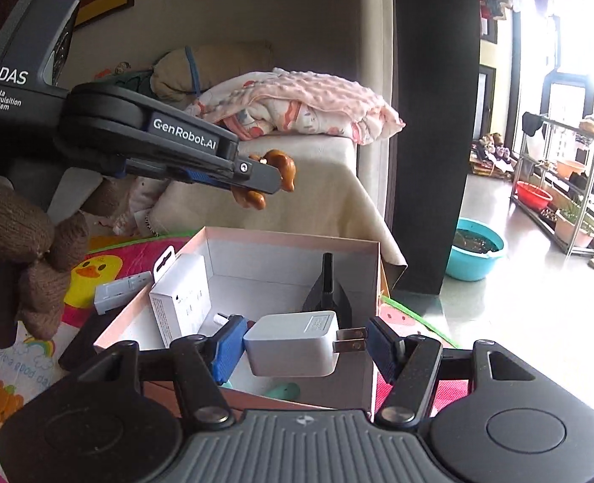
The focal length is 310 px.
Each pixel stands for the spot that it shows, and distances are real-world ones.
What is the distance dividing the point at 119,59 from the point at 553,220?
275.9 centimetres

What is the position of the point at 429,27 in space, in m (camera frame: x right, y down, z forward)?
(0.371, -0.610, 0.683)

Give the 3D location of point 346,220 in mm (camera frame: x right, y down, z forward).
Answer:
(69, -29, 433)

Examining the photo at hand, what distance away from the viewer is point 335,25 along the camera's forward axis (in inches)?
37.56

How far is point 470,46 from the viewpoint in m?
0.70

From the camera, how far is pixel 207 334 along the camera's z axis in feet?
0.94

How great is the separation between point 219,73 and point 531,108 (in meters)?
2.96

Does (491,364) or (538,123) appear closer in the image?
(491,364)

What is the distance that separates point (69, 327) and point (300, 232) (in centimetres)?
33.9

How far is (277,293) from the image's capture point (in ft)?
1.13

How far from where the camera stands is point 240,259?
13.87 inches

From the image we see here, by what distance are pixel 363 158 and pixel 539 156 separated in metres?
2.14

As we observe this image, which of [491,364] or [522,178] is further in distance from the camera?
[522,178]

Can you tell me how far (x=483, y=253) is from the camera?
4.028 ft

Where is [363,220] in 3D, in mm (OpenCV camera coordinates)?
(90, -29, 420)

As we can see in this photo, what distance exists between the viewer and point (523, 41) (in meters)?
2.12

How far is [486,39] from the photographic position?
7.862 ft

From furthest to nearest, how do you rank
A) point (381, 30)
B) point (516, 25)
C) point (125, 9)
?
point (516, 25) > point (125, 9) > point (381, 30)

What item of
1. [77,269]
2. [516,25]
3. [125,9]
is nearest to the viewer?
[77,269]

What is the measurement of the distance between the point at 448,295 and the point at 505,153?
7.969 feet

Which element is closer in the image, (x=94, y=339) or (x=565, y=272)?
(x=94, y=339)

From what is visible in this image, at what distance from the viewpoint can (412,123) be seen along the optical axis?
2.668 feet

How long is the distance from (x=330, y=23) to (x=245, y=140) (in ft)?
2.75
